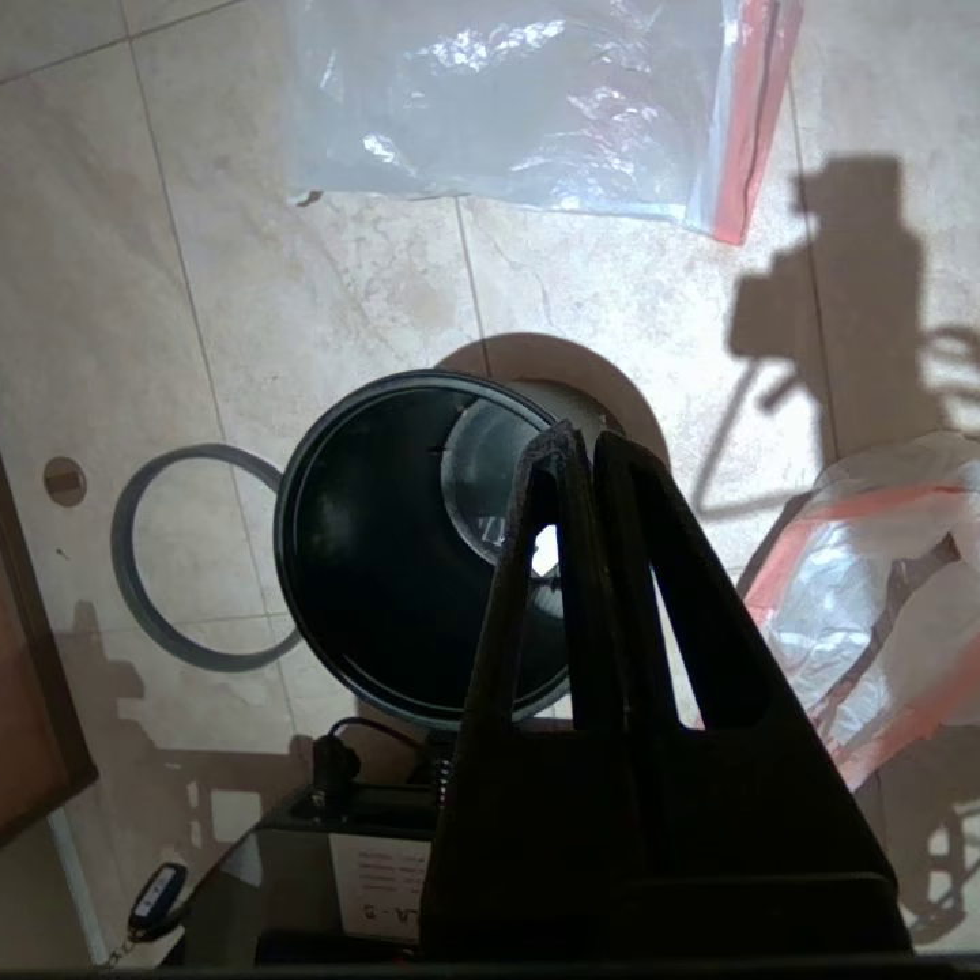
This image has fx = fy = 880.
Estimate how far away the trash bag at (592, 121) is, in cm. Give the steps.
Real span ≈ 43.8 cm
Opposite edges: (291, 121), (773, 121)
Apparent span = 773 − 291 = 482 px
Depth = focal length × real span / apparent span = 880 × 43.8 / 482 = 80.0 cm
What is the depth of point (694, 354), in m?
0.80
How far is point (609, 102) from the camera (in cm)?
72.1
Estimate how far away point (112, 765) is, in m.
1.09
